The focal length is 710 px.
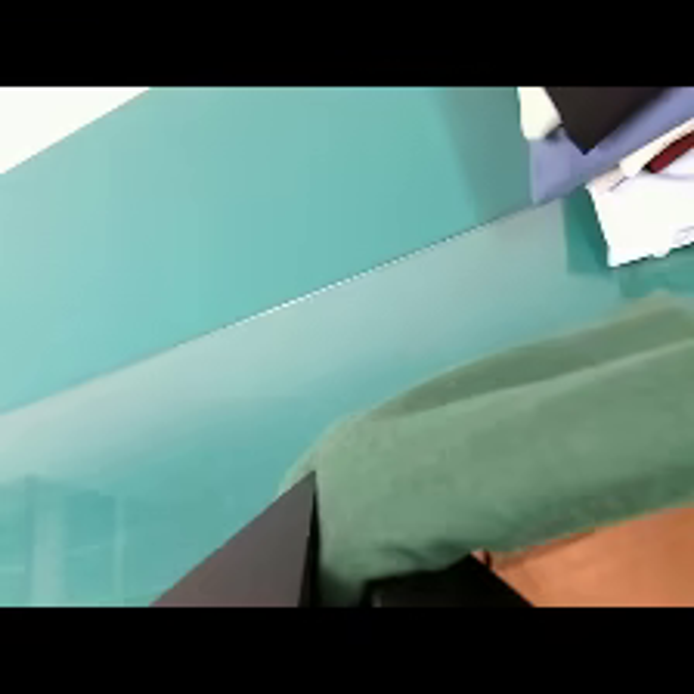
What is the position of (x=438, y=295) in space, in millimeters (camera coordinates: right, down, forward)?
(104, -68, 540)

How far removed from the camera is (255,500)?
56.2cm

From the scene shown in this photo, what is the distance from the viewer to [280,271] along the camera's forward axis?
602 millimetres

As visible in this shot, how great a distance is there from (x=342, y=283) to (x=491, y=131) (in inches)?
6.48

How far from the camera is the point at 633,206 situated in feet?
1.611

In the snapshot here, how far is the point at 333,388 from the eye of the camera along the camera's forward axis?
1.832 feet

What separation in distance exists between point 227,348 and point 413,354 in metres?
0.171

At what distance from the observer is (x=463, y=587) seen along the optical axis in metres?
0.108

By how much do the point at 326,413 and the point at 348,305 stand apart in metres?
0.090

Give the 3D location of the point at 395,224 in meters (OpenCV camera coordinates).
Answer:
(0.075, -0.129, 0.567)

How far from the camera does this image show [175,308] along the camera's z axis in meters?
0.642

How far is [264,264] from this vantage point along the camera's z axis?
0.609 m

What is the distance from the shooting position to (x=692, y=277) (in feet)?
1.536

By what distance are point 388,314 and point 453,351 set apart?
63mm

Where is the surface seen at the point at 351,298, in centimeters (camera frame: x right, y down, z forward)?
(4.1, -7.0, 57.4)

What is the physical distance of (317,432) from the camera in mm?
556

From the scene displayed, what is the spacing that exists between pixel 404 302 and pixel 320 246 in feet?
0.299

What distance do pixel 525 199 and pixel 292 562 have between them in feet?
1.540
